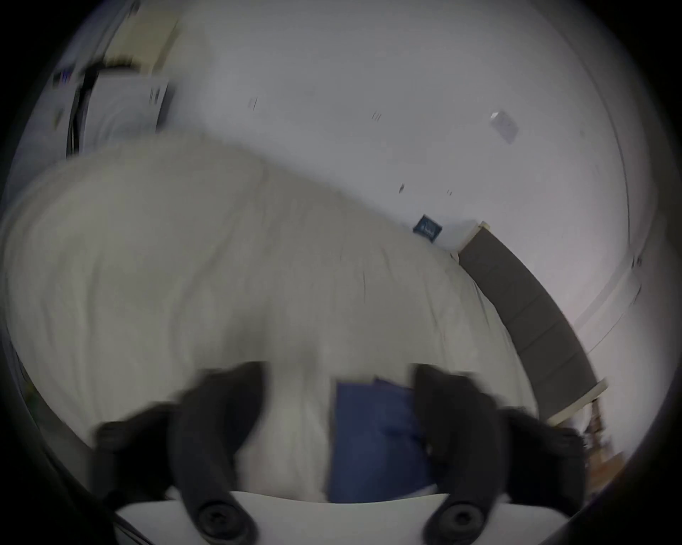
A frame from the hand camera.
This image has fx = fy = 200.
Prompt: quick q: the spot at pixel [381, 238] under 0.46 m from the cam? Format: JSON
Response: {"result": false}

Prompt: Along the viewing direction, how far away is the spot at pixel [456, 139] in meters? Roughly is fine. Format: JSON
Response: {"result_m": 0.87}

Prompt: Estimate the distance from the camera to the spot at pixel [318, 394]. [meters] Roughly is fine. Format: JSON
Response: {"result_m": 0.23}

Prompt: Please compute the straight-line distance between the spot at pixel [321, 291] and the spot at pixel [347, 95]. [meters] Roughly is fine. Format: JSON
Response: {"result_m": 1.03}

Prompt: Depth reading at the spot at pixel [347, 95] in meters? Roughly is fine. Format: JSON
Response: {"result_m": 0.77}

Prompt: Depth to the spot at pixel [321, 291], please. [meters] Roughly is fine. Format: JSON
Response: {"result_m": 0.37}

